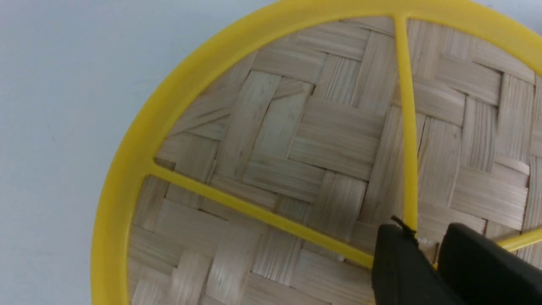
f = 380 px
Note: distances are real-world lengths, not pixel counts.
> how far is it the spot at (84, 135) to the spot at (9, 110)
Approximately 5.6 centimetres
> how far is it the spot at (437, 220) to the spot at (55, 209)
Approximately 23.2 centimetres
> how far is it the spot at (5, 158) to the spot at (81, 19)
Approximately 11.2 centimetres
> Which is closest to the camera between the spot at (437, 220) and the spot at (5, 158)?
The spot at (437, 220)
> Find the depth of the spot at (55, 209).
Approximately 25.2 centimetres
> Checking: how far is the spot at (29, 286) from my camera right now?
Approximately 24.0 centimetres
